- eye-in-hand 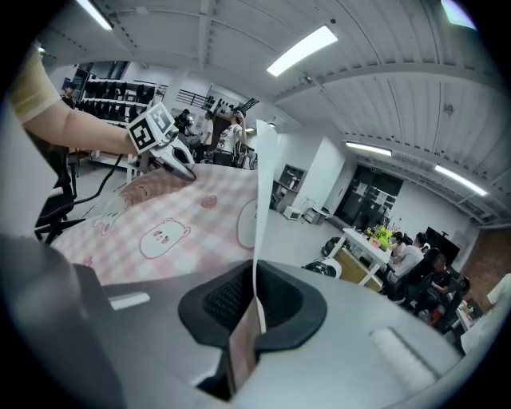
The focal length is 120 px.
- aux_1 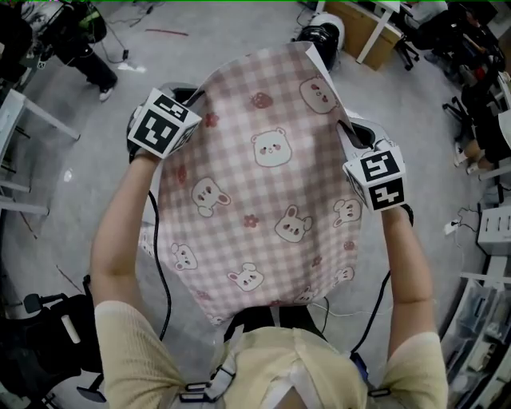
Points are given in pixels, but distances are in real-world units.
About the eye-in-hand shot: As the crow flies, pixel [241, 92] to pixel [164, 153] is 139.8 in.
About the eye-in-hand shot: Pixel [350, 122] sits 77.7 in from the camera.
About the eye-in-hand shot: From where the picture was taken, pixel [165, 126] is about 7.8 in away.
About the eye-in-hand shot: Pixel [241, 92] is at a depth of 97.1 in.
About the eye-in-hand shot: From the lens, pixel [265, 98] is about 99.4 in away.
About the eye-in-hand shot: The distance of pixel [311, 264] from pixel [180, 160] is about 52.2 in.
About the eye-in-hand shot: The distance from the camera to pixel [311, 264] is 42.5 in.
